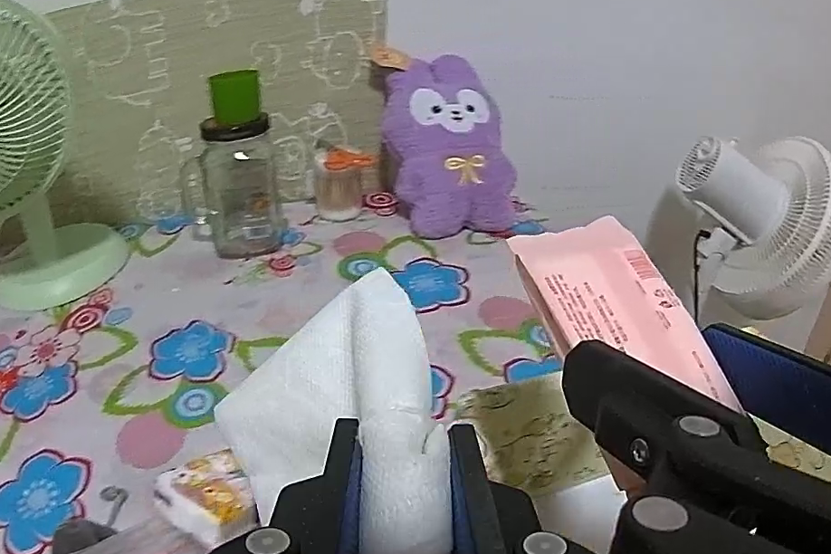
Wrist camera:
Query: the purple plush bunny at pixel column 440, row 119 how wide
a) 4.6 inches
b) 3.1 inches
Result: a
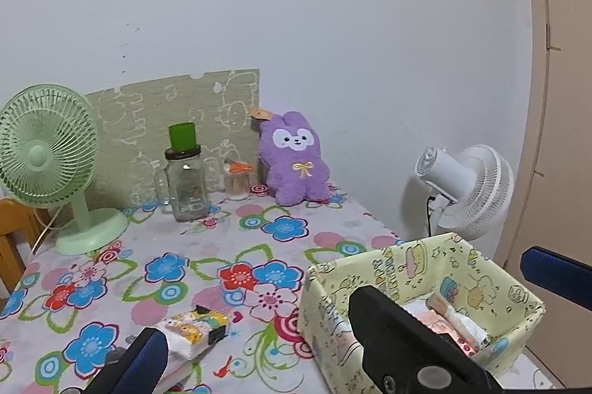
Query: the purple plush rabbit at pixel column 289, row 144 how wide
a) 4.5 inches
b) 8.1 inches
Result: a
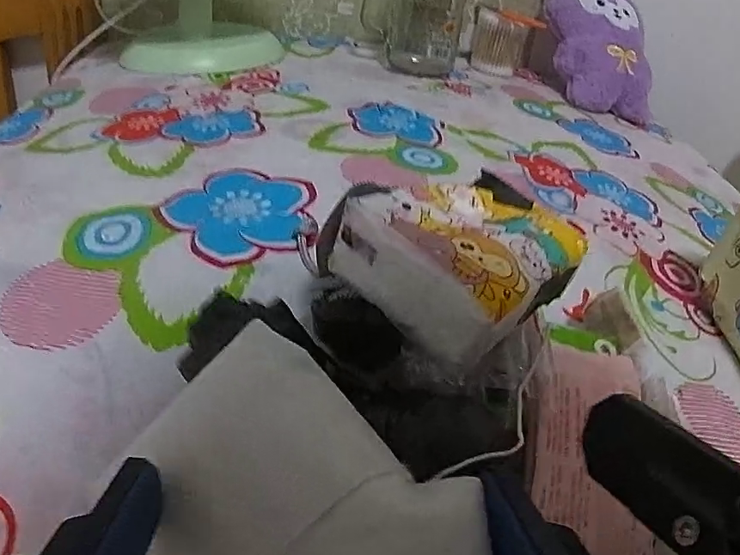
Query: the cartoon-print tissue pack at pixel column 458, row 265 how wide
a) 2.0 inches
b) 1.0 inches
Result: a
